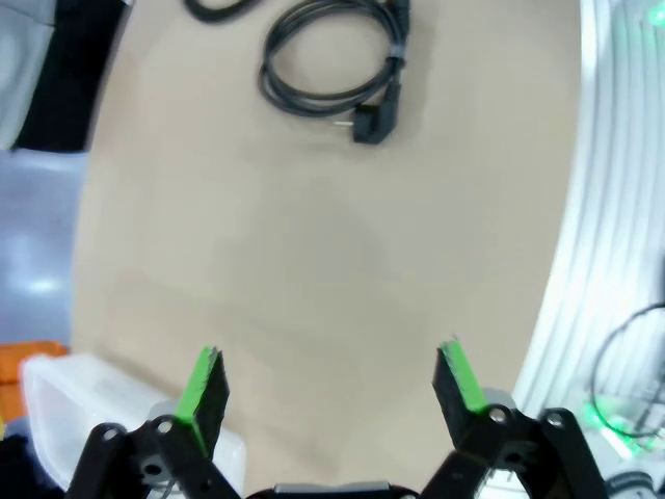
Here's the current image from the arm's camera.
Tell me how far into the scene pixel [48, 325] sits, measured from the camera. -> 176.7 cm.
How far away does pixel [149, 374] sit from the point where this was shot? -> 44.4 cm.
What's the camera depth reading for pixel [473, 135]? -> 32.4 cm.
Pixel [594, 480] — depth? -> 6.5 cm.
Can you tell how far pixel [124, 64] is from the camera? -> 42.8 cm.
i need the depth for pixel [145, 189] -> 42.4 cm.
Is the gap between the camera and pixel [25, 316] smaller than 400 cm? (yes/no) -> Yes.
